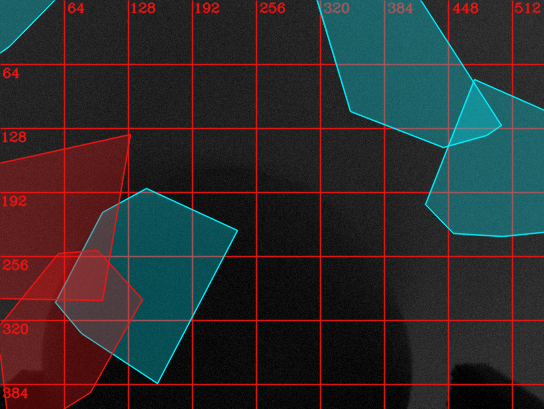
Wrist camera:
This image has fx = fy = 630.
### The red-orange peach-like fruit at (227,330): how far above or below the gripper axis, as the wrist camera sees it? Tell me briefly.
A correction of 2.5 cm up.

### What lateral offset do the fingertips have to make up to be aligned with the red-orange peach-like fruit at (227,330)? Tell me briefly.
From here, 0.5 cm left.

